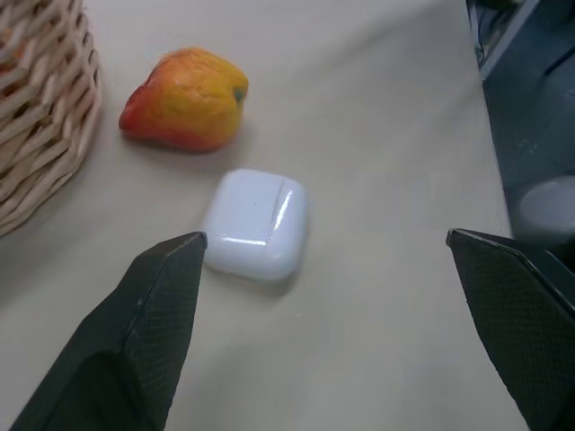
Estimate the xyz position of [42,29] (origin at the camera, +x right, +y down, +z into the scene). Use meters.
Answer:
(-0.095, -0.076, 0.139)

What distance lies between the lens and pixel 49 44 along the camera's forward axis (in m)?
0.143

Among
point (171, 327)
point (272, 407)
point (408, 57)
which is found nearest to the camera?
point (171, 327)

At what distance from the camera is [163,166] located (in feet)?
0.666

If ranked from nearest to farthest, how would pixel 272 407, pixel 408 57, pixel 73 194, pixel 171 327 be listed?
1. pixel 171 327
2. pixel 272 407
3. pixel 73 194
4. pixel 408 57

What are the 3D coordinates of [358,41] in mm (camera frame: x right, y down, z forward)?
(61, -145, 287)

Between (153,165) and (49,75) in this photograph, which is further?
(153,165)

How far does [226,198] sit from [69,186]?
3.48 inches

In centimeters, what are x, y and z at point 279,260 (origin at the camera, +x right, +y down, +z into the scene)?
(-0.2, 1.9, 16.1)

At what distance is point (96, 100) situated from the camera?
0.608ft

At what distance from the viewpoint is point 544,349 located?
2.56 inches

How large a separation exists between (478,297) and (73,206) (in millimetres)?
187

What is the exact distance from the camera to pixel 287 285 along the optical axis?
0.557 ft

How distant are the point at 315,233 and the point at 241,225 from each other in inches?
1.66

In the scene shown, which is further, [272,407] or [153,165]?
[153,165]

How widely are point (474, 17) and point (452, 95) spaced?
5.16 inches

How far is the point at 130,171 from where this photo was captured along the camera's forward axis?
7.83 inches

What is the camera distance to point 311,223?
190mm

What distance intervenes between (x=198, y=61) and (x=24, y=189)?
0.332 feet

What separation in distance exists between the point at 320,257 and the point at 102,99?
17.0 centimetres

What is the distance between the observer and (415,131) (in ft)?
0.777

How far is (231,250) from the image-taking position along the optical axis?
0.529ft

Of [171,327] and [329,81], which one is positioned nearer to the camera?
[171,327]
